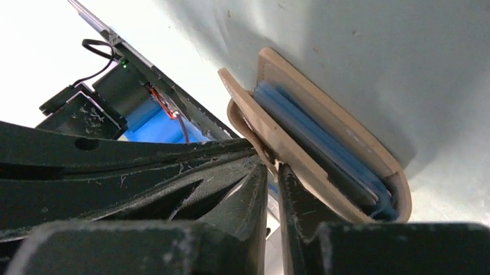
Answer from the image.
**Question:** The tan bifold card holder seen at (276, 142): nearer than 8 centimetres to the end effector's fingertips?
**Answer:** Yes

